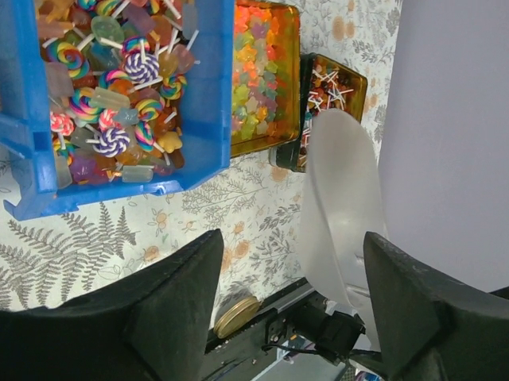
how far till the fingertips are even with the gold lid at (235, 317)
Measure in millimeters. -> 112 millimeters
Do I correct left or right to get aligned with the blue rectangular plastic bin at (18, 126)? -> left
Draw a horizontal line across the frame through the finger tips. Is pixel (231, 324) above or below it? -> below
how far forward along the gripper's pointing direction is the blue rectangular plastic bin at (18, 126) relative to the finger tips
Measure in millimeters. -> 76 millimeters
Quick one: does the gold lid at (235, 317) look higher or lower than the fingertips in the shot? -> lower
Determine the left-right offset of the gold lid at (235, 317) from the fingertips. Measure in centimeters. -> 9.4 centimeters to the left
